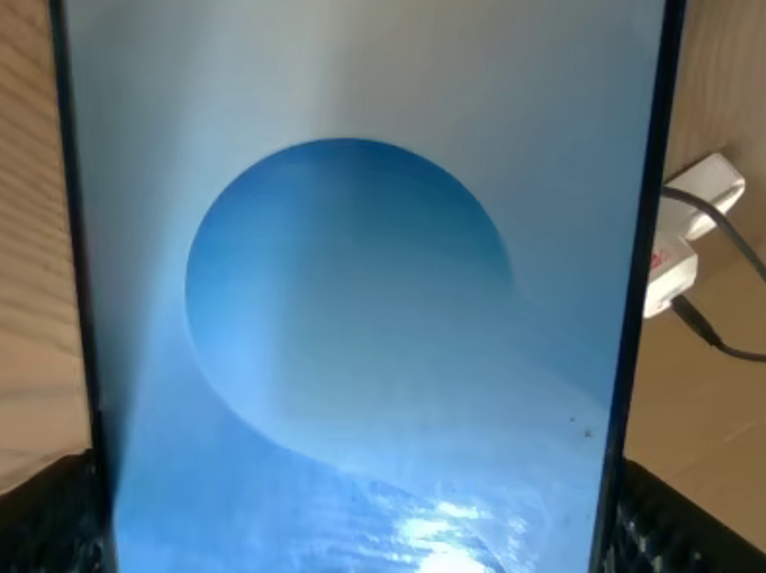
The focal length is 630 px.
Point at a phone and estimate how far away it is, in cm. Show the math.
Position in the image: (366, 94)
Edge pixels: (76, 269), (646, 269)
Apparent size = 646 − 76 = 570 px
Actual size ≈ 7.0 cm
Depth = focal length × actual size / apparent size = 630 × 7.0 / 570 = 7.7 cm
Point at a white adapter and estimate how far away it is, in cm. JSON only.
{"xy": [712, 181], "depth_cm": 39.7}
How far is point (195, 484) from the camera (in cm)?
8.8
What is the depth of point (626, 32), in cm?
6.8
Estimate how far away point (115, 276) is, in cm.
7.9
